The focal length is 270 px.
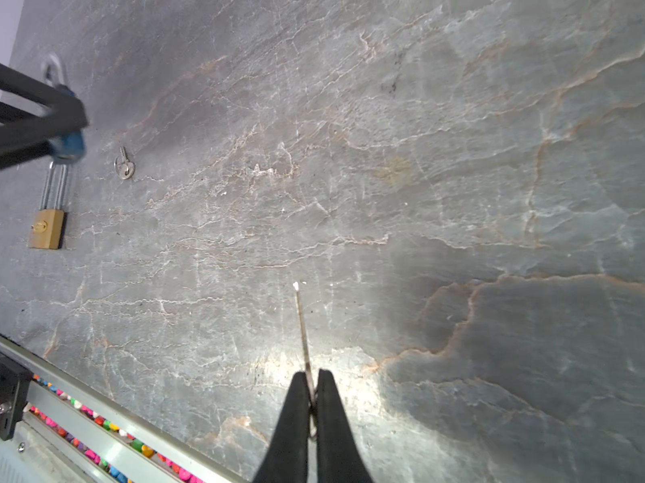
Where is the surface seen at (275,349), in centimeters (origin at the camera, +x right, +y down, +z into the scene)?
(-3.1, 6.6, 18.0)

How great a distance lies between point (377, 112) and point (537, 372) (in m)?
0.15

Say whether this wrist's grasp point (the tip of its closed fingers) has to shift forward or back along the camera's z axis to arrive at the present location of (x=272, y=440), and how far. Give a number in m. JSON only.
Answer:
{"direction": "back", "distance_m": 0.029}

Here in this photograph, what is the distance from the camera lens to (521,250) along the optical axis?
5.26 inches

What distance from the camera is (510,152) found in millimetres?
140

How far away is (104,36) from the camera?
1.108ft

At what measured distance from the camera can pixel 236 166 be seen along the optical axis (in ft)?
0.70

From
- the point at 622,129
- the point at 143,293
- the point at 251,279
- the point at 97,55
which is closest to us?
the point at 622,129

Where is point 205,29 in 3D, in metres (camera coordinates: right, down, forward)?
(-0.114, -0.193, 0.252)

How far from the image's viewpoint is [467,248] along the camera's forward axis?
143 mm

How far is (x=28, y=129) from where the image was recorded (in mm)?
136

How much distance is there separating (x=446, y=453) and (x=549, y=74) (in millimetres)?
181

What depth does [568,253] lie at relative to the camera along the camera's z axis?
0.13 m

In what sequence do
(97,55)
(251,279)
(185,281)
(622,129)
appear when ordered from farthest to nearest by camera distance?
(97,55) > (185,281) > (251,279) > (622,129)

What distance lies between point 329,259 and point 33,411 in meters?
0.40

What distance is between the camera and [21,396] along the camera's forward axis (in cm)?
30.5

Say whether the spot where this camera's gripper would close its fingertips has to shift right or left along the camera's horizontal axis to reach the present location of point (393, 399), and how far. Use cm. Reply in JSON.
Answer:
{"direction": "right", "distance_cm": 4.2}

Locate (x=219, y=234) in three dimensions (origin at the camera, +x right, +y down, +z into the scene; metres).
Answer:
(-0.082, -0.006, 0.212)

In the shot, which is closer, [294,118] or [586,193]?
[586,193]

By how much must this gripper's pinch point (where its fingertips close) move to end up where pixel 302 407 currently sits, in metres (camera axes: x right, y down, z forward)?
(0.000, -0.005, -0.021)

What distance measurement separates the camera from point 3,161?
0.14 metres

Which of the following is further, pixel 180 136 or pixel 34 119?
pixel 180 136

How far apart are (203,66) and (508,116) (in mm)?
251

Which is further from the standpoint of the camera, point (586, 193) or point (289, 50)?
point (289, 50)

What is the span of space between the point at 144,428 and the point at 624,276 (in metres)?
0.32

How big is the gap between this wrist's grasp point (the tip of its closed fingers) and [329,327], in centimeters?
7.2

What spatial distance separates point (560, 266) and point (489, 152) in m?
0.06
